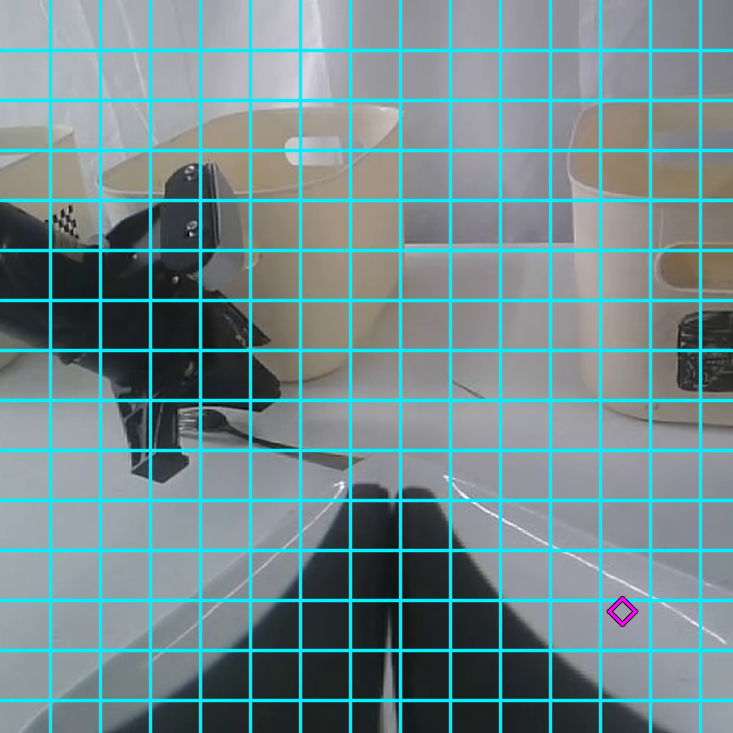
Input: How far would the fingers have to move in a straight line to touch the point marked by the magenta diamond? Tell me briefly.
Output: The point marked by the magenta diamond is 266 mm away.
